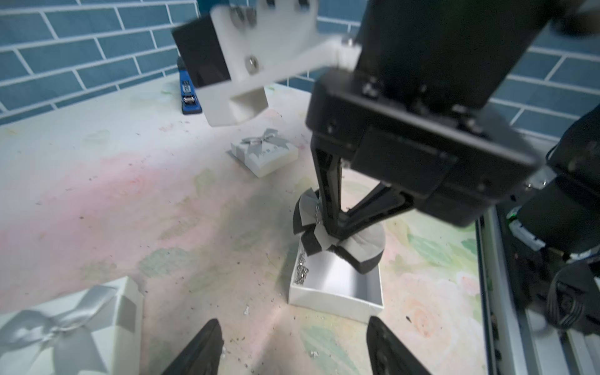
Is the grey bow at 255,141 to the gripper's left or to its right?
left

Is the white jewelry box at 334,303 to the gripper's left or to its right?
right

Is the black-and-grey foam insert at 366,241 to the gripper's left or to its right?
right

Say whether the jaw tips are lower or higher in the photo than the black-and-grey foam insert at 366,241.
lower

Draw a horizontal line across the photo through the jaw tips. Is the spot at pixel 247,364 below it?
yes

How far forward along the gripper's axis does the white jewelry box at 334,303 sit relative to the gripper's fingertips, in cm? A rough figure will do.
5 centimeters

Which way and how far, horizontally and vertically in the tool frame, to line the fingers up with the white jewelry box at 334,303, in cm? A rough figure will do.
right by 3 centimeters, down by 5 centimeters

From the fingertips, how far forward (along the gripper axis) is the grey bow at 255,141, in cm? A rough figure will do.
24 centimeters

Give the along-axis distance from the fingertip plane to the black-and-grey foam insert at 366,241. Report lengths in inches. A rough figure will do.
2 inches

